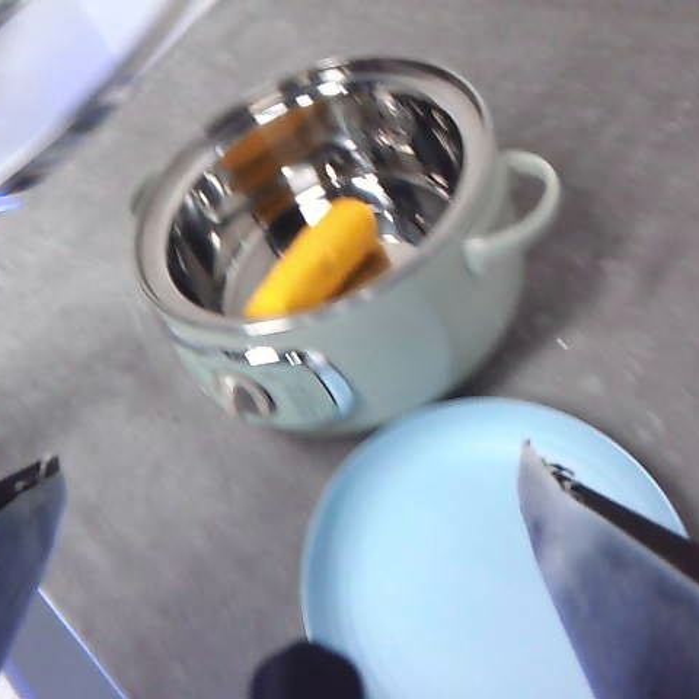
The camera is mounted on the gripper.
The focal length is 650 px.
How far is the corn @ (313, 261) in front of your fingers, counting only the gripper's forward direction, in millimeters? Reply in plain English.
The forward offset of the corn @ (313, 261) from the gripper's fingertips along the tool axis is 315 mm.
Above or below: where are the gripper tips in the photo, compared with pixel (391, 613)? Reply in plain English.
In the photo, the gripper tips are above pixel (391, 613).
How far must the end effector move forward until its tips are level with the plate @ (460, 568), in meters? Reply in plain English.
The along-axis distance from the fingertips to the plate @ (460, 568) works out to 0.184 m.
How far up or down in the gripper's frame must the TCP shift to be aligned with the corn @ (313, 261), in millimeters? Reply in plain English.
The TCP, moving up or down in the gripper's frame to center on the corn @ (313, 261), needs to go 33 mm down.
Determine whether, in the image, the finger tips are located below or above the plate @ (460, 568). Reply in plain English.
In the image, the finger tips are above the plate @ (460, 568).
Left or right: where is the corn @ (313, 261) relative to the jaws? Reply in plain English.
The side of the gripper that the corn @ (313, 261) is on is the right.
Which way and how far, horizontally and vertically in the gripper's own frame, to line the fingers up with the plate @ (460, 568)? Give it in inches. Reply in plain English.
The alignment correction needed for the plate @ (460, 568) in the gripper's own frame is 3.6 in right and 7.0 in down.
